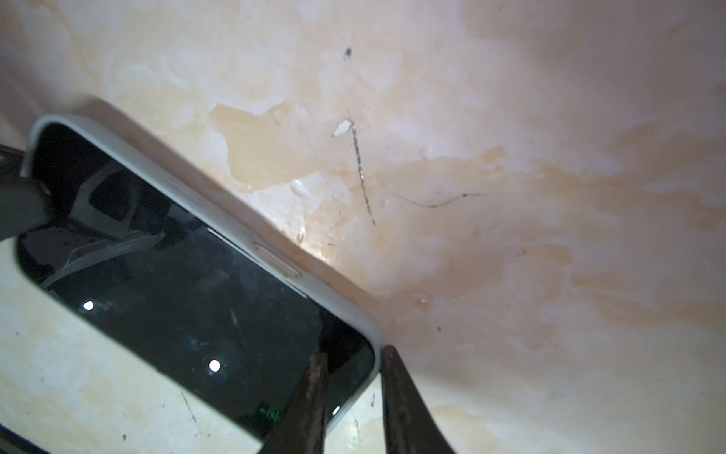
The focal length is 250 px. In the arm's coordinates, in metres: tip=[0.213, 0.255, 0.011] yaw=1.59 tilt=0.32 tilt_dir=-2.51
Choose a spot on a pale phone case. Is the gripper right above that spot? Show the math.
Pale phone case: at (235, 232)
Where the gripper would land: (349, 361)
Gap right in the image ≈ -0.043 m
Gap up in the image ≈ 0.044 m
Image right, in the arm's axes = (cos(yaw), sin(yaw)) = (cos(1.59), sin(1.59)) = (-0.019, 1.000)
Image up, in the arm's axes = (-sin(yaw), cos(yaw)) = (-1.000, -0.019)
Move = gap right · image right + gap up · image up = -0.043 · (-0.019, 1.000) + 0.044 · (-1.000, -0.019) = (-0.043, -0.044) m
Target = tip + move = (0.213, 0.255) + (-0.043, -0.044) = (0.170, 0.211) m
Length of the move = √((-0.043)² + (-0.044)²) = 0.062 m
Lined up (within 0.02 m)? 0.062 ≥ 0.02, so no
